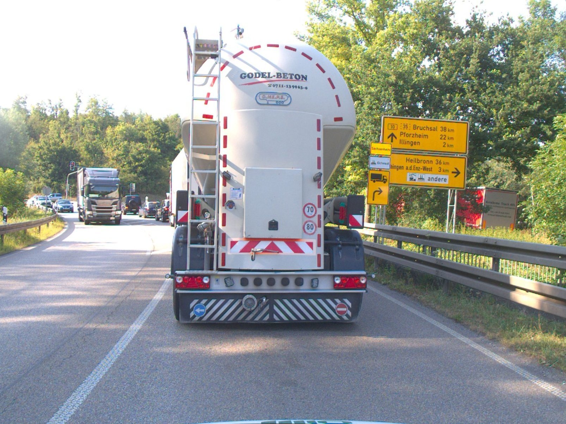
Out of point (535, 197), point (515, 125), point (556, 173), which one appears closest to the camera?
point (556, 173)

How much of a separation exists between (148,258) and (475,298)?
33.4ft

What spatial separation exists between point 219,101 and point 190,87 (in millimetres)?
530

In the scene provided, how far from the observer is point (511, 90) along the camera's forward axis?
24075 millimetres

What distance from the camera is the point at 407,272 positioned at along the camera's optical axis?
12.1 m

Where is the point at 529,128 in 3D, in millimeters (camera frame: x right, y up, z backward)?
(9899, 3206, -23091)

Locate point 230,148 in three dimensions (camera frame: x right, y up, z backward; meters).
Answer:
(-0.68, 0.78, -7.36)

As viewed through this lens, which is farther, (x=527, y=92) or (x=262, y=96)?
(x=527, y=92)

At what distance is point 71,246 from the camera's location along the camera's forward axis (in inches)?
850

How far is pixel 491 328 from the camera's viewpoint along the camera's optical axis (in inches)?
287

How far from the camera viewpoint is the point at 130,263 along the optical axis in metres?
15.1

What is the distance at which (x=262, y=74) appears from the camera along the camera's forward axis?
7395 mm

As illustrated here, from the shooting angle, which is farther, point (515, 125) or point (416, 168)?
point (515, 125)

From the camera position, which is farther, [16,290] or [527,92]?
[527,92]

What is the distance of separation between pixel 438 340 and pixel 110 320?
4.21m

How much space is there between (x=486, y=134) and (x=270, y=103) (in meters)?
18.6

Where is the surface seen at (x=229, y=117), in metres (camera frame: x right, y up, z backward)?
(-0.70, 1.18, -7.43)

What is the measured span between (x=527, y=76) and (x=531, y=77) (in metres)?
0.30

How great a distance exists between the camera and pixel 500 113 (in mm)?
22678

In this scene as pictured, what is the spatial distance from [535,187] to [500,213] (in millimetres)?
26963

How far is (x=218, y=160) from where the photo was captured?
7371 millimetres

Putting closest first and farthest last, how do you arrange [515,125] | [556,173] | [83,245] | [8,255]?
1. [556,173]
2. [8,255]
3. [83,245]
4. [515,125]

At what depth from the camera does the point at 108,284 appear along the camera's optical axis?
11.0 m
